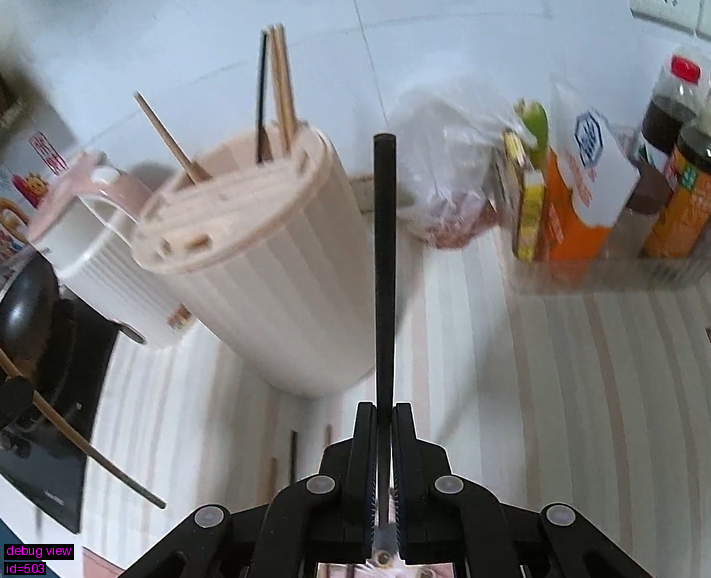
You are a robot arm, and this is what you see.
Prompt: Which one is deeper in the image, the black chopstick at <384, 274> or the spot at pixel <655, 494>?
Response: spot at pixel <655, 494>

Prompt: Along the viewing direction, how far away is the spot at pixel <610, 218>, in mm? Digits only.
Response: 222

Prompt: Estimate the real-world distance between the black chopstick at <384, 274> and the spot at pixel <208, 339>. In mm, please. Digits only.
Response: 378

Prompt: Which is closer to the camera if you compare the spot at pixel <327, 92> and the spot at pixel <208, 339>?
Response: spot at pixel <327, 92>

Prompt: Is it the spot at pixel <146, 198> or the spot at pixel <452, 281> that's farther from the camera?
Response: spot at pixel <452, 281>

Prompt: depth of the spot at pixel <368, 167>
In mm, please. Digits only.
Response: 417

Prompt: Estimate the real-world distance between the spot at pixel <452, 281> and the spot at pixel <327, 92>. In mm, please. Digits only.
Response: 239

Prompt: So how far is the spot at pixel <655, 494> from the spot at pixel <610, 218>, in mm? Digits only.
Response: 243

